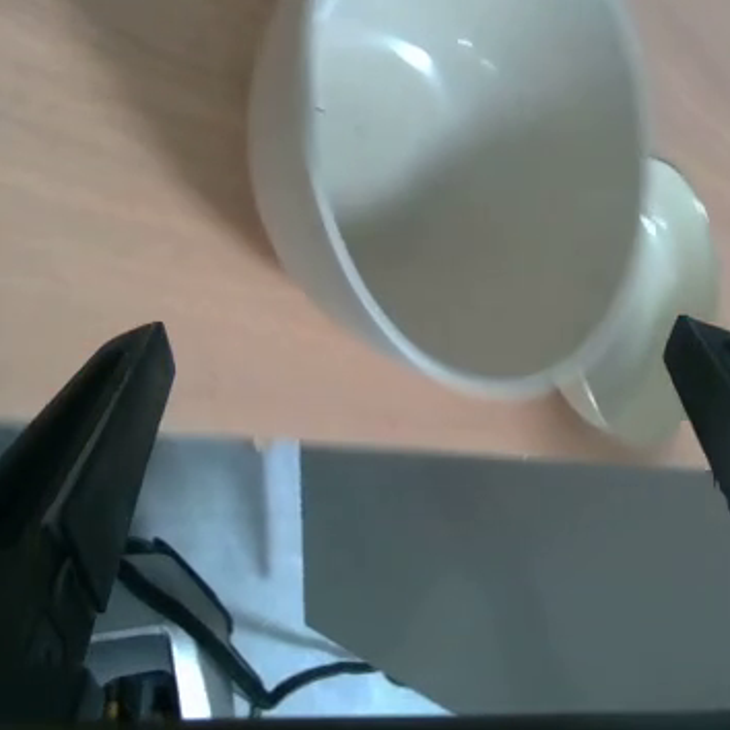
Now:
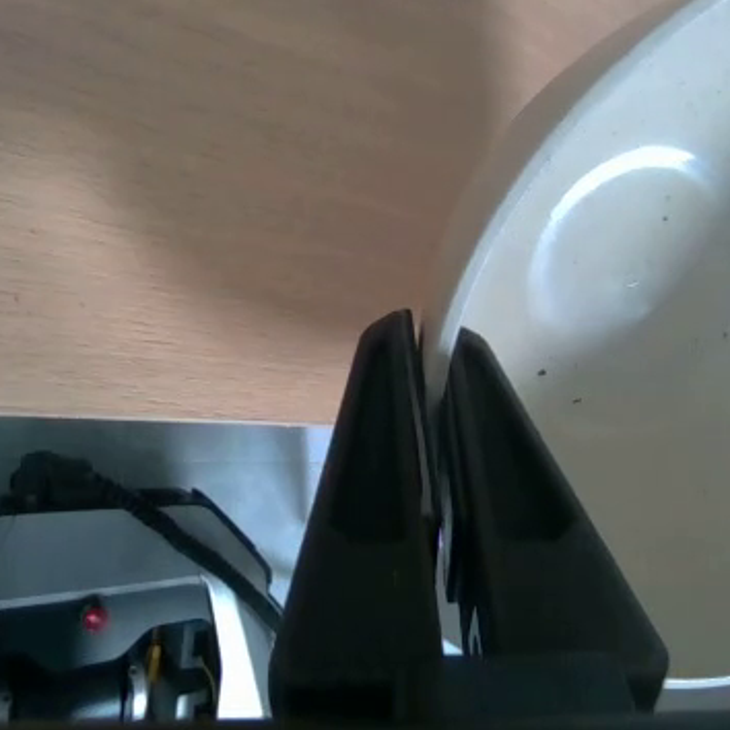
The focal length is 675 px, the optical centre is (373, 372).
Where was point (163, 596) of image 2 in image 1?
[122, 647]
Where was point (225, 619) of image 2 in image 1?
[186, 672]
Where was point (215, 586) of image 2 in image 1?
[177, 636]
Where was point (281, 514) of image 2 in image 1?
[242, 567]
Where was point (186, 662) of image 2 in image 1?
[146, 717]
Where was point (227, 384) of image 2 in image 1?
[208, 398]
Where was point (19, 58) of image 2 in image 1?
[53, 142]
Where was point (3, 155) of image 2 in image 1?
[38, 214]
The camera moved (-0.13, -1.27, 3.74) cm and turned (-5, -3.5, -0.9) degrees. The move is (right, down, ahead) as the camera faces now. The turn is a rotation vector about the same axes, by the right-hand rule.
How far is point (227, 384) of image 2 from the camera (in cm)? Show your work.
In image 1: (208, 398)
Lens distortion: small
Without the rotation = (208, 398) rotated by (5, 3.5, 0.9) degrees = (251, 337)
Disparity in y = 337 - 384 = -47 px
Pixels from centre = 337 - 372 = -35 px
Depth = (focal length * move down - pixels from centre * move ahead) / disparity = (675 * (-1.27) - (-35) * 3.74) / (-47) = (-857.25 - (-130.9)) / (-47) = -726.35 / (-47) = 15.5 cm
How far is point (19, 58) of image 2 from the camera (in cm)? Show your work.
In image 1: (53, 142)
Lens distortion: small
Without the rotation = (53, 142) rotated by (5, 3.5, 0.9) degrees = (96, 77)
Disparity in x = 96 - 19 = 77 px
Pixels from centre = 96 - 373 = -277 px
Depth = (focal length * move right - pixels from centre * move ahead) / disparity = (675 * (-0.13) - (-277) * 3.74) / 77 = (-87.75 - (-1035.98)) / 77 = 948.23 / 77 = 12.3 cm
